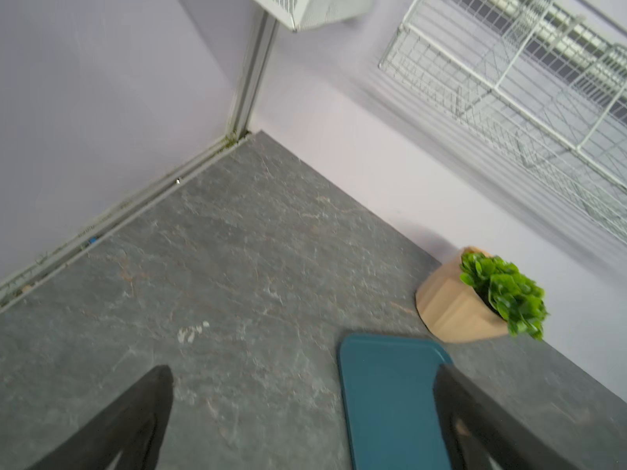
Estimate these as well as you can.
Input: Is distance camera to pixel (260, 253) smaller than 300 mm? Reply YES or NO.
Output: NO
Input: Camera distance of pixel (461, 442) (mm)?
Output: 85 mm.
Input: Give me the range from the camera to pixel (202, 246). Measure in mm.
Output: Depth: 368 mm.
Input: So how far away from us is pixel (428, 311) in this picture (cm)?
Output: About 47.1 cm from the camera.
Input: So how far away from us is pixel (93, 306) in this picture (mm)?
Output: About 270 mm.
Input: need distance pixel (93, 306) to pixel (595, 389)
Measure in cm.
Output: Roughly 94.5 cm in a straight line.
